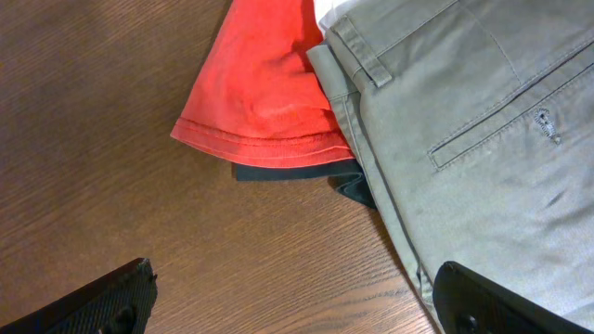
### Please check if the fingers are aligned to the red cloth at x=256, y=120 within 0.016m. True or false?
false

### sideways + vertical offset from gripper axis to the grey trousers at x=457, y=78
right by 0.10m / up by 0.04m

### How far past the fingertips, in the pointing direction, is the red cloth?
0.14m

